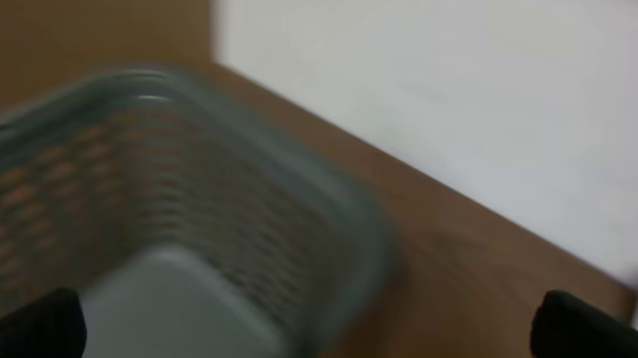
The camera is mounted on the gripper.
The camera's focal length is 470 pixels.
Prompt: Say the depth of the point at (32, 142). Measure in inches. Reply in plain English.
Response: The point at (32, 142) sits about 14.7 inches away.

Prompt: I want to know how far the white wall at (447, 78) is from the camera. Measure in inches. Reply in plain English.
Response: 24.9 inches or so.

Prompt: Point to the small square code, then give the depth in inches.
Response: I can't see the small square code here.

